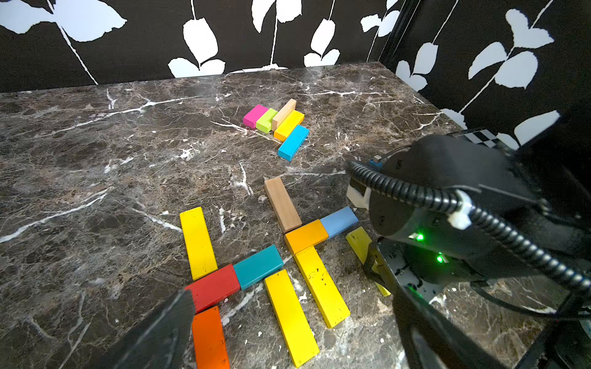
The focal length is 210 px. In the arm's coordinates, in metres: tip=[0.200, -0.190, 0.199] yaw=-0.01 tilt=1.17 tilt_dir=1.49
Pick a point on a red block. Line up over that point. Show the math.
Red block: at (214, 287)
Where the gripper would land: (262, 336)
Gap right in the picture ≈ -0.061 m
Gap up in the picture ≈ 0.041 m
Picture right, in the arm's axes = (cos(yaw), sin(yaw)) = (cos(-0.01), sin(-0.01)) = (1.000, -0.010)
Picture up, in the arm's axes = (-sin(yaw), cos(yaw)) = (0.010, 1.000)
Move = gap right × picture right + gap up × picture up = -0.061 × (1.000, -0.010) + 0.041 × (0.010, 1.000) = (-0.061, 0.042) m
Target = tip + move = (0.200, -0.190) + (-0.061, 0.042) = (0.139, -0.148) m
Distance to move = √((-0.061)² + 0.042²) = 0.074 m
Already lined up (within 0.02 m)? 0.074 ≥ 0.02, so no
